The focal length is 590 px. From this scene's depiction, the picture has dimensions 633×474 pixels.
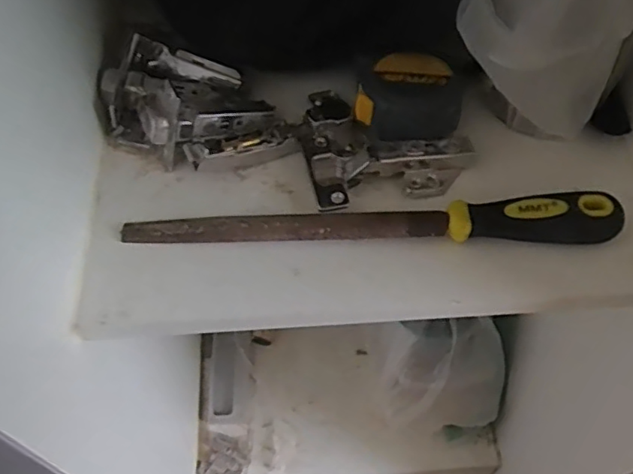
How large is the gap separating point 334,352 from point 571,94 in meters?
0.516

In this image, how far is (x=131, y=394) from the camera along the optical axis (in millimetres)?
666

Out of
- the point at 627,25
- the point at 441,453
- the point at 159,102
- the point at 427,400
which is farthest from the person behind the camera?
the point at 441,453

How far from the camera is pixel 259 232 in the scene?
36.0 cm

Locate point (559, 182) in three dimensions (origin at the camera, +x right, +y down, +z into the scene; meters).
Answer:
(0.168, -0.038, 0.403)

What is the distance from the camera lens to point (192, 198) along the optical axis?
39.3 cm

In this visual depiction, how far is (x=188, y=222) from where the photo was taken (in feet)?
1.195

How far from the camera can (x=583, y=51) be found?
315mm

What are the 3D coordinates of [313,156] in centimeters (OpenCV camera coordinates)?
(-0.2, -5.3, 38.8)

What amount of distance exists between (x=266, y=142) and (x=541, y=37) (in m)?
0.180

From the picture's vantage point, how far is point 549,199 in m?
0.357

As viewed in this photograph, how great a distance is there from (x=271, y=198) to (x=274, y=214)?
0.069ft

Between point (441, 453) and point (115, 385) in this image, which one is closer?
point (115, 385)

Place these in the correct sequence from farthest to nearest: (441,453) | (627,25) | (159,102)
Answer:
(441,453) > (159,102) > (627,25)

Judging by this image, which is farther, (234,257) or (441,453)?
(441,453)

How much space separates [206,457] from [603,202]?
546 mm

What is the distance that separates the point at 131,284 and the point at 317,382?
18.60 inches

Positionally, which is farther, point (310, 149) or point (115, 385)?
point (115, 385)

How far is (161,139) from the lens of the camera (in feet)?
1.225

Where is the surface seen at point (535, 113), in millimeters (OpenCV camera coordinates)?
(138, -78, 367)

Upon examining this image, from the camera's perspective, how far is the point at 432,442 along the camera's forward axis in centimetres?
71.5

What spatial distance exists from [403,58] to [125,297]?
0.789 feet

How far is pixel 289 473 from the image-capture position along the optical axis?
70.4 cm
